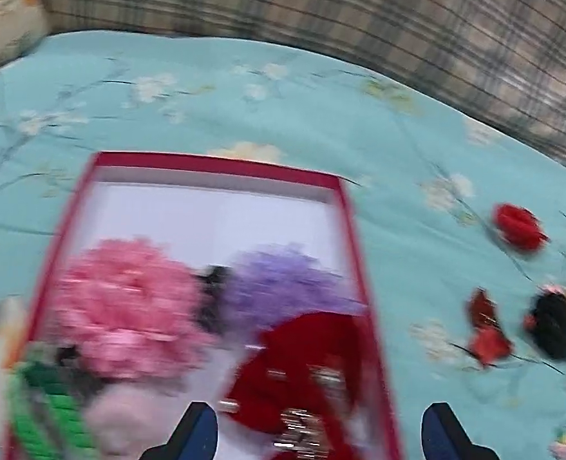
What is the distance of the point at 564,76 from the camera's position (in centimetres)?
45.6

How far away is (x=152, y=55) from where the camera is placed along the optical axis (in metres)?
0.426

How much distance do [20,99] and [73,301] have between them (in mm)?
308

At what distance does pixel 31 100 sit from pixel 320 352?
0.399 metres

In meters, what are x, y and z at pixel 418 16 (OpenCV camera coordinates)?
(0.155, -0.271, 0.420)

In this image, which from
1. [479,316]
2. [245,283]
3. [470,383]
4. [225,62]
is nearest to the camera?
[245,283]

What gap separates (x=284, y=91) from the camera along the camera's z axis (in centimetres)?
42.0

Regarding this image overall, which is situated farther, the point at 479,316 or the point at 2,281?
the point at 479,316

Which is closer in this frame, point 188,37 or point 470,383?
point 470,383

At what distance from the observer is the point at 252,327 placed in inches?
8.64

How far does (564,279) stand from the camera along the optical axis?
1.169 feet

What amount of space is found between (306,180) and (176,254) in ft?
0.423

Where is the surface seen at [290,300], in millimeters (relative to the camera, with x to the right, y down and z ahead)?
(4, 40, 226)

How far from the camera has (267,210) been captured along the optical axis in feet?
1.087

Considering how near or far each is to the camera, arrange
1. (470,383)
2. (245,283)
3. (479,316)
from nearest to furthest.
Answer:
(245,283)
(470,383)
(479,316)

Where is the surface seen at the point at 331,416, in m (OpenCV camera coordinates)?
(0.022, 0.086, 0.170)

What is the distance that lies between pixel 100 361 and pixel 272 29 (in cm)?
43.2

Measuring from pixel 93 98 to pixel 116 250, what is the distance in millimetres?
242

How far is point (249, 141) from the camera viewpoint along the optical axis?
0.378 m

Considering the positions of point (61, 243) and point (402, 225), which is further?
point (402, 225)

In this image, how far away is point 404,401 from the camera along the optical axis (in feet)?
0.779

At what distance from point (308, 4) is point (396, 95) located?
0.156 m

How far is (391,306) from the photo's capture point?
293 millimetres
